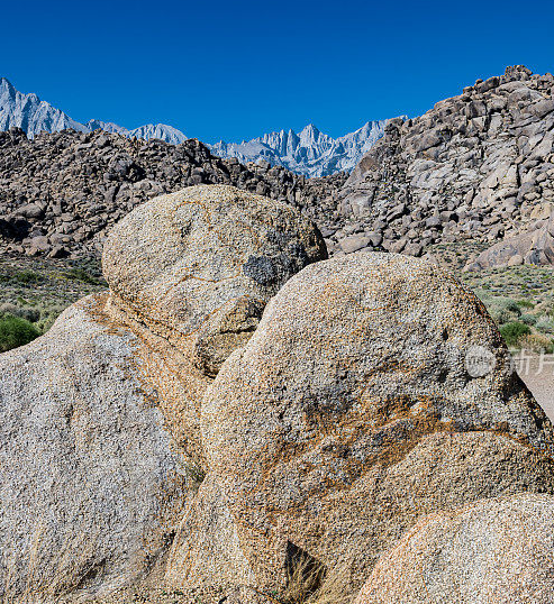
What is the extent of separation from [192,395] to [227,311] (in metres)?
0.70

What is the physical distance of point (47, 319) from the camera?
78.6 feet

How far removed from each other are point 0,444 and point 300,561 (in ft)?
7.64

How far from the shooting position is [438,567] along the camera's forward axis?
352cm

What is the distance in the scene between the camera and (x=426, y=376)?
405 cm

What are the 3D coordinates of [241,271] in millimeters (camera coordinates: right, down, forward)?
(-284, -238, 5133)

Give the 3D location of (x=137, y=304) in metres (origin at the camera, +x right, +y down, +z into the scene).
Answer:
(-1.15, 0.03, 5.35)

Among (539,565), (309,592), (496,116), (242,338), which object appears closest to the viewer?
(539,565)

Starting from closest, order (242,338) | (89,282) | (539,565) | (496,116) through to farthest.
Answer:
1. (539,565)
2. (242,338)
3. (89,282)
4. (496,116)

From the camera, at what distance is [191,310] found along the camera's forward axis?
5027 millimetres

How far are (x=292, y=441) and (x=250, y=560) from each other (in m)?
0.85

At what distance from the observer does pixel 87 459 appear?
14.9 ft

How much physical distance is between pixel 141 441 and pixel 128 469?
0.77 feet

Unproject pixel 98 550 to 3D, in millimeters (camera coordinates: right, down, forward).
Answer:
(-1212, 1686, 4238)

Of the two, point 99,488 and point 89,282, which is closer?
point 99,488

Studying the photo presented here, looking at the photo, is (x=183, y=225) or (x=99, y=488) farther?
(x=183, y=225)

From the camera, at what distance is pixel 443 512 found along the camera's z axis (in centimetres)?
385

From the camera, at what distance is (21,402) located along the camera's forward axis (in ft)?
15.8

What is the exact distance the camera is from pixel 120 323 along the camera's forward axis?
5.56m

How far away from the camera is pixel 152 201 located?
572 centimetres

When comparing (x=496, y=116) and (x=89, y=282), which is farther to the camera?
(x=496, y=116)

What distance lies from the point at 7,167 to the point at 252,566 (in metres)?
86.3

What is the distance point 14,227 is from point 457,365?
64.9m
